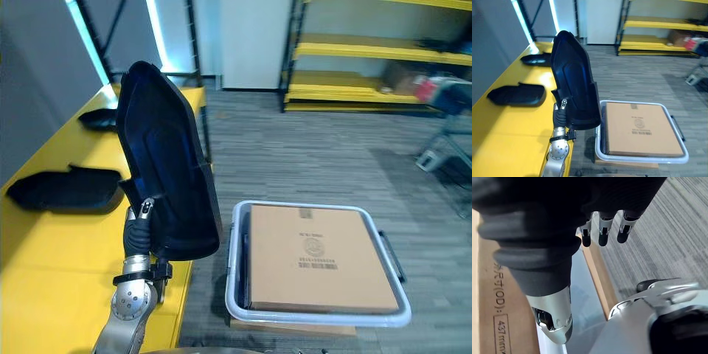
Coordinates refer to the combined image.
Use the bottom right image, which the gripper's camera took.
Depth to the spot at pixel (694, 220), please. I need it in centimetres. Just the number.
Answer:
51.0
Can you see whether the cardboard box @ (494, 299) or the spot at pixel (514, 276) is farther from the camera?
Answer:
cardboard box @ (494, 299)
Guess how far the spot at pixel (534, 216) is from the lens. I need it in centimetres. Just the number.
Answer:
4.8
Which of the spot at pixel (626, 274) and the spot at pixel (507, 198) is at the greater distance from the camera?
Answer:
spot at pixel (626, 274)
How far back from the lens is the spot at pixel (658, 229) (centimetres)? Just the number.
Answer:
56.2
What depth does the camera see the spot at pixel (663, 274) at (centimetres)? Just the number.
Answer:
52.0
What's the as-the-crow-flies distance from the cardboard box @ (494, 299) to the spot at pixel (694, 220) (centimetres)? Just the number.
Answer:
73.1
